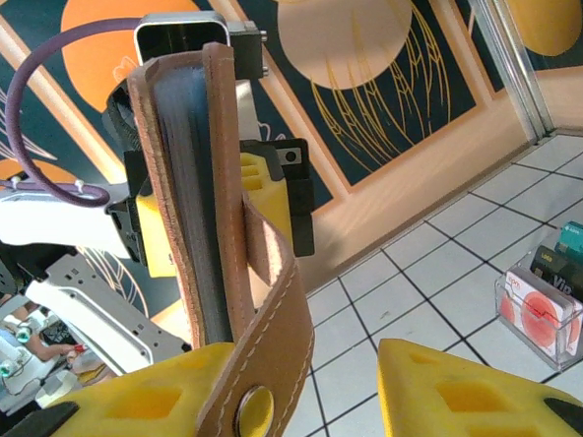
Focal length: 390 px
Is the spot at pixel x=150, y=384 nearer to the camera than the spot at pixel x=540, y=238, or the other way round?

the spot at pixel x=150, y=384

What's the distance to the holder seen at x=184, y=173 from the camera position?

0.091 m

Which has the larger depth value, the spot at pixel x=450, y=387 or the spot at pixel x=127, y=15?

the spot at pixel x=127, y=15

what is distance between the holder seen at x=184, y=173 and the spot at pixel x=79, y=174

0.755 m

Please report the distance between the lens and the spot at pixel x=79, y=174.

0.740 m

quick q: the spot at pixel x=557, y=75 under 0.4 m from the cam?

no

